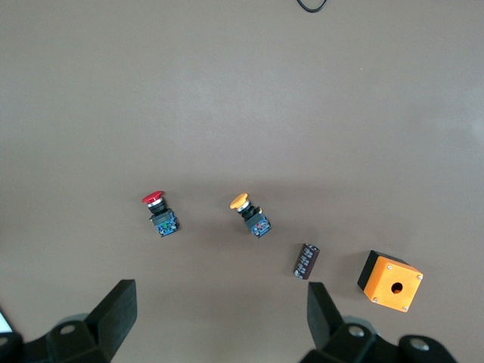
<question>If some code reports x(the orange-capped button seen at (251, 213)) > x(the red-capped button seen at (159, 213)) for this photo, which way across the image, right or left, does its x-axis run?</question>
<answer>Right.</answer>
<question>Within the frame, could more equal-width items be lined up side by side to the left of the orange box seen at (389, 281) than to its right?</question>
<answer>Yes.</answer>
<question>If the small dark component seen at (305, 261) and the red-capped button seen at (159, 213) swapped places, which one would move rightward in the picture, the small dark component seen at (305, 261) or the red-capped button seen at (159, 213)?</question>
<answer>The red-capped button.</answer>
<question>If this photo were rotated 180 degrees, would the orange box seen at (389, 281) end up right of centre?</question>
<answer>No.</answer>
